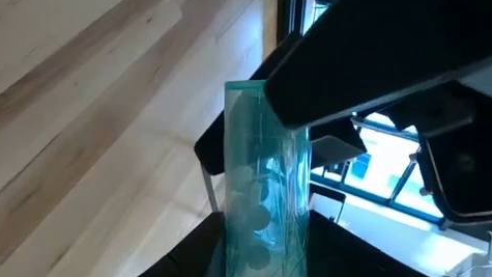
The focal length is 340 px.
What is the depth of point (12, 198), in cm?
20.0
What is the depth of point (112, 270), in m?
0.324
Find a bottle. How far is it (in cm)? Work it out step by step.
Location: (266, 192)
Opposite edges: (225, 199), (308, 199)
Size in the image = 308 - 225 = 83 px
Physical size ≈ 2.4 cm
Distance = focal length × physical size / size in the image = 340 × 2.4 / 83 = 9.8 cm
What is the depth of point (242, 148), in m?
0.097
